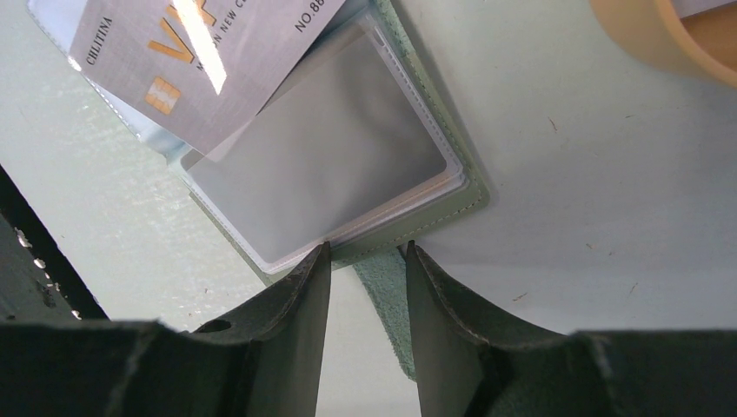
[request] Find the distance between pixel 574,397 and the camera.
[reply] 34 mm
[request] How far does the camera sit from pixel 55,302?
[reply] 199 mm
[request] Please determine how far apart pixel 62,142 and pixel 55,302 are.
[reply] 97 mm
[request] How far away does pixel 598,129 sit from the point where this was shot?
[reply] 120 mm
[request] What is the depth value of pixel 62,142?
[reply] 156 mm
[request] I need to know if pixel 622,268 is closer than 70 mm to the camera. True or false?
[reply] false
